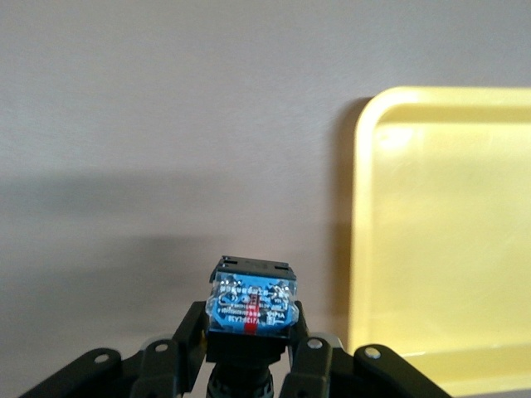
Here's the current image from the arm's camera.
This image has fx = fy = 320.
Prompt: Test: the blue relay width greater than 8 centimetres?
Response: no

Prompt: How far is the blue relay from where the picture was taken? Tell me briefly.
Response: Somewhere near 12.8 centimetres.

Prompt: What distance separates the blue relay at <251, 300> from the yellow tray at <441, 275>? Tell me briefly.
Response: Estimated: 23.8 centimetres.

